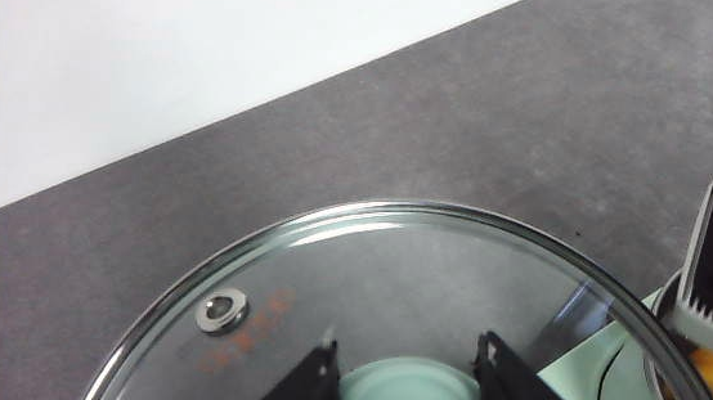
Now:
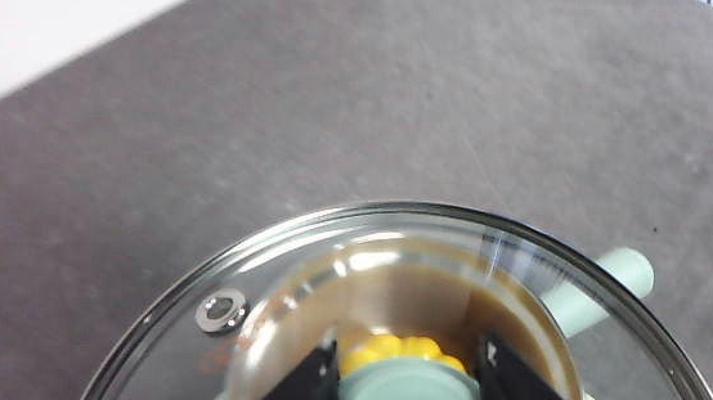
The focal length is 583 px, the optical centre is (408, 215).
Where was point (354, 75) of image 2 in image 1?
[663, 97]
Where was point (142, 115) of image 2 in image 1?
[471, 101]
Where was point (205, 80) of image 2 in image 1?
[525, 80]
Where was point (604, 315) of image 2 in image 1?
moved
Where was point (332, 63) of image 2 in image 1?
[642, 83]
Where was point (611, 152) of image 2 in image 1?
out of view
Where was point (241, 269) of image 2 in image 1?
moved
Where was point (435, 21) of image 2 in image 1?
out of view
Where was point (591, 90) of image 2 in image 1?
out of view
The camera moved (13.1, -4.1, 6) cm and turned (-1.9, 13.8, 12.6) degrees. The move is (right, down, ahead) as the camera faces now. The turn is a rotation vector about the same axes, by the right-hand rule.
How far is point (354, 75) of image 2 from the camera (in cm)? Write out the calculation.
In image 1: (663, 97)
Lens distortion: small
With the camera's turn undone = (663, 97) rotated by (1.9, -13.8, -12.6) degrees = (480, 50)
Shift in x = 480 - 354 = 126 px
Pixels from centre = 480 - 408 = 72 px
Depth = (focal length × move right - pixels from centre × move ahead) / shift = (583 × 13.1 - 72 × 6) / 126 = (7637.3 - 432) / 126 = 7205.3 / 126 = 57.2 cm
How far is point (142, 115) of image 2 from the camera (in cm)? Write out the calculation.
In image 1: (471, 101)
Lens distortion: small
With the camera's turn undone = (471, 101) rotated by (1.9, -13.8, -12.6) degrees = (302, 84)
Shift in x = 302 - 142 = 160 px
Pixels from centre = 302 - 408 = -106 px
Depth = (focal length × move right - pixels from centre × move ahead) / shift = (583 × 13.1 - (-106) × 6) / 160 = (7637.3 - (-636)) / 160 = 8273.3 / 160 = 51.7 cm
